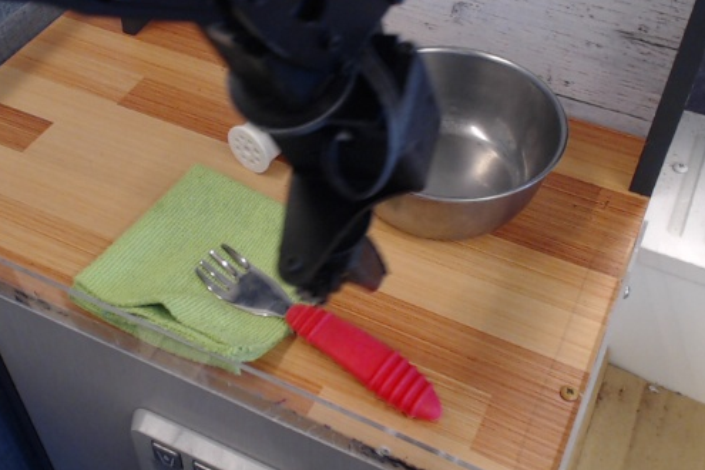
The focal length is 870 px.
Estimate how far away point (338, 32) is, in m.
0.22
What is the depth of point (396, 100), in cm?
23.9
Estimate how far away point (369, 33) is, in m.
0.23
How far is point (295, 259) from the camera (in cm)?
27.6
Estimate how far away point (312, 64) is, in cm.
22.0
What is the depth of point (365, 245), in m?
0.29
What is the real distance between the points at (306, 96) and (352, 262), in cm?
7.1
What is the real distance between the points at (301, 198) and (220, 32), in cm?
7.9
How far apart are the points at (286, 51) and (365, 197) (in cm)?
7.9
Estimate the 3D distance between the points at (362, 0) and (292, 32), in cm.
2.7
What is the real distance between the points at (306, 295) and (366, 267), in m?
0.02
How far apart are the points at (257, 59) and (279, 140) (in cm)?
5.0
